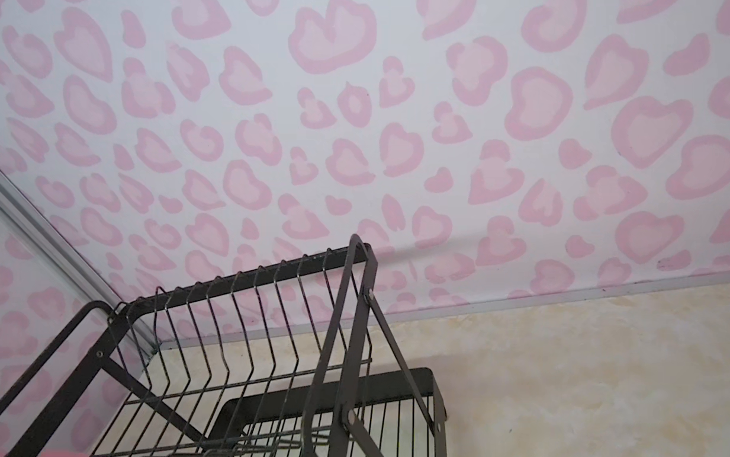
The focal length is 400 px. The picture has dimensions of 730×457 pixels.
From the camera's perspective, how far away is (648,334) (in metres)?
0.431

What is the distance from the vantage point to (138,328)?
2.668 feet

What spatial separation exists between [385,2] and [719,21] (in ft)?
1.005

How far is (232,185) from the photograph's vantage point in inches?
23.11

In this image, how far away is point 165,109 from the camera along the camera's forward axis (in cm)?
54.8

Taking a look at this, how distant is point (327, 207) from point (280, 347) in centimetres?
24.9

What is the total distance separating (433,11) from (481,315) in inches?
14.06

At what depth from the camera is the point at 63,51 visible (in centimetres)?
53.8

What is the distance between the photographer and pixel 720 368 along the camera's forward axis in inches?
14.66

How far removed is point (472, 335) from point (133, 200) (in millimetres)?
547

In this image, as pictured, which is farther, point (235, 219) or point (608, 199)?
point (235, 219)

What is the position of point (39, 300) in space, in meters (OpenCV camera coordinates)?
(-0.554, 0.119, 0.704)

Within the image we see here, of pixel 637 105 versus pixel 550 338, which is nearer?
pixel 637 105

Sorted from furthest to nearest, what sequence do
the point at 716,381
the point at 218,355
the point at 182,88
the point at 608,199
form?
the point at 218,355 > the point at 182,88 > the point at 608,199 > the point at 716,381

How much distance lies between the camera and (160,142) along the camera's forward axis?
576mm

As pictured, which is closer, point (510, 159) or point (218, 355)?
point (510, 159)

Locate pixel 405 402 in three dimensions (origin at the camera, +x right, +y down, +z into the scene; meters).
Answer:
(0.051, 0.202, 0.471)

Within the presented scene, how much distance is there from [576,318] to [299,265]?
1.177 feet

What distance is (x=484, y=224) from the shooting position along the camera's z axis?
20.58 inches

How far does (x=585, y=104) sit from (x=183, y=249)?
2.020 ft

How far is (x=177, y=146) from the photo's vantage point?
1.879ft

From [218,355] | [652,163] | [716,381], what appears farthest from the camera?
[218,355]

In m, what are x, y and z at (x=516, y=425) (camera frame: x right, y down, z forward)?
(0.166, 0.202, 0.407)
